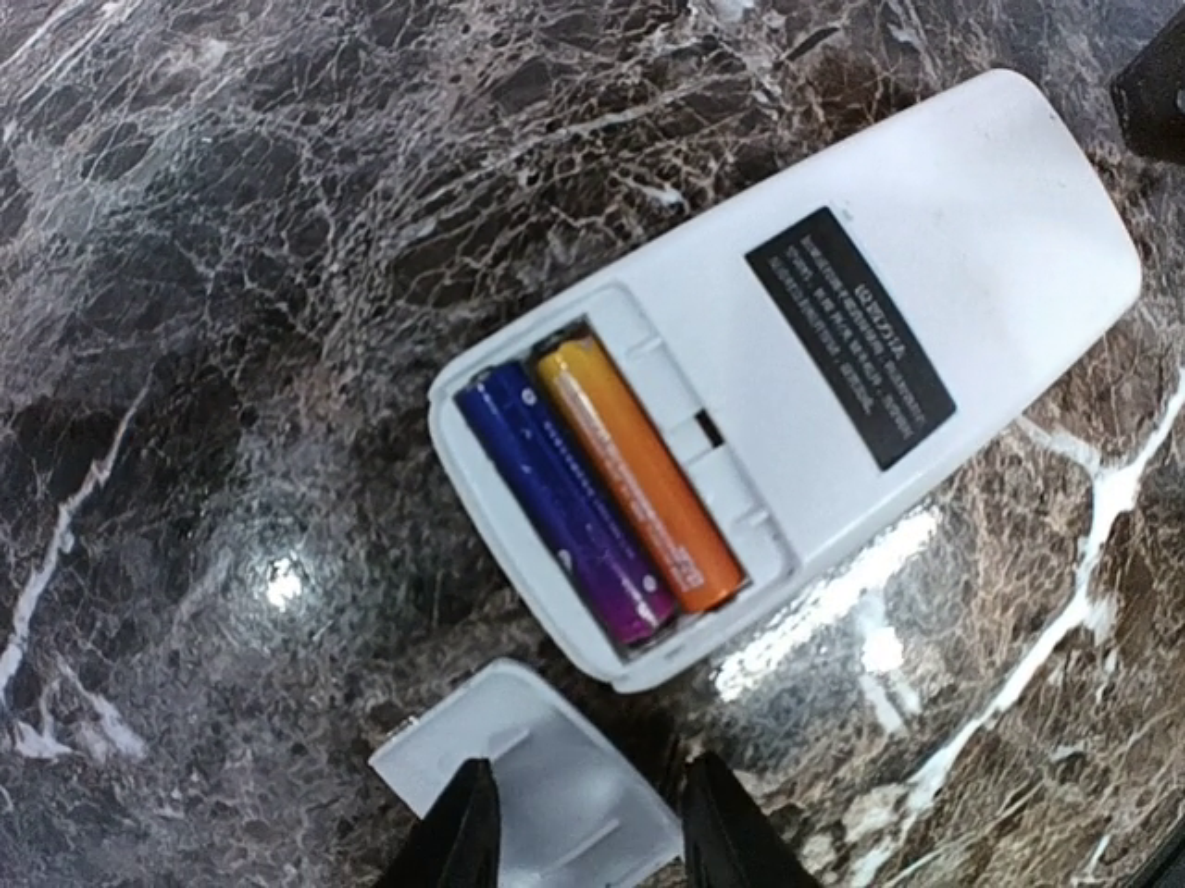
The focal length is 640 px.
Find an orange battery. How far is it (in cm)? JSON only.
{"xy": [641, 472], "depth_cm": 8.6}
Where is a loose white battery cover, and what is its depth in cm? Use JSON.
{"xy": [519, 761], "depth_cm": 9.6}
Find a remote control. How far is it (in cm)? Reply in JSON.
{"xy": [924, 239], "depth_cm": 8.5}
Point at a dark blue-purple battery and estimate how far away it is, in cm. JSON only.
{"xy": [565, 500], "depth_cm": 8.6}
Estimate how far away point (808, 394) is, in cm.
8.4
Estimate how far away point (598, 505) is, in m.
0.087
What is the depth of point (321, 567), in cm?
9.9
